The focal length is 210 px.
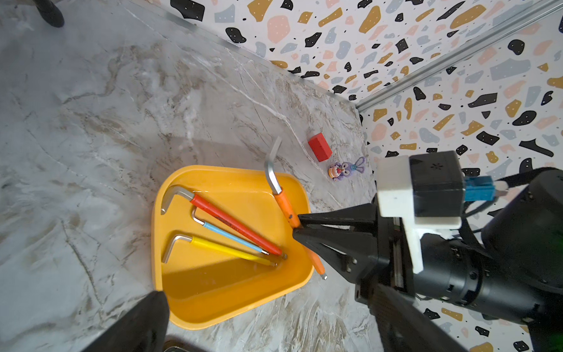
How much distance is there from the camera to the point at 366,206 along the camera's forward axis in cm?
21.5

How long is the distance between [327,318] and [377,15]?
601 mm

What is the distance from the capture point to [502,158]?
1.958ft

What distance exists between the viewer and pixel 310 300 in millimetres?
413

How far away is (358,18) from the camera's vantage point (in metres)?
0.471

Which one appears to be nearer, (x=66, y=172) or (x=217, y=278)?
(x=66, y=172)

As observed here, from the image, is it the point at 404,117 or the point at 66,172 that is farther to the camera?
the point at 404,117

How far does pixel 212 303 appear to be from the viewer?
257 mm

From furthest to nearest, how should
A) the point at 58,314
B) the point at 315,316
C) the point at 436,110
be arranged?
the point at 436,110 → the point at 315,316 → the point at 58,314

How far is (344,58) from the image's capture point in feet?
1.887

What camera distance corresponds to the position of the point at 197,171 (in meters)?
0.252

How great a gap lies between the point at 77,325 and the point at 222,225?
0.573ft

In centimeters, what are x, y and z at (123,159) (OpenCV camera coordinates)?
(-19.1, -1.9, 25.1)

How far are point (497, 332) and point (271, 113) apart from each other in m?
0.807

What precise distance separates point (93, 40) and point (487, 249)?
461mm

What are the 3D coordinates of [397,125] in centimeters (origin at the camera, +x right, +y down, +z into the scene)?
(39.9, -16.3, 76.3)

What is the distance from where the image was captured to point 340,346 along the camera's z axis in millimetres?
439

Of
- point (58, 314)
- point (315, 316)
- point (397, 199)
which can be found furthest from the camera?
point (315, 316)

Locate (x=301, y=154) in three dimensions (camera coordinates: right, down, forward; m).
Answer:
(0.045, -0.045, 0.496)

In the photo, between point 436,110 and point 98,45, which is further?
point 436,110

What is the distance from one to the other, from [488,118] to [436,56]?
0.702ft

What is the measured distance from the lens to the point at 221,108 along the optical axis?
36.9 centimetres

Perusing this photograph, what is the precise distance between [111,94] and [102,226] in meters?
0.151
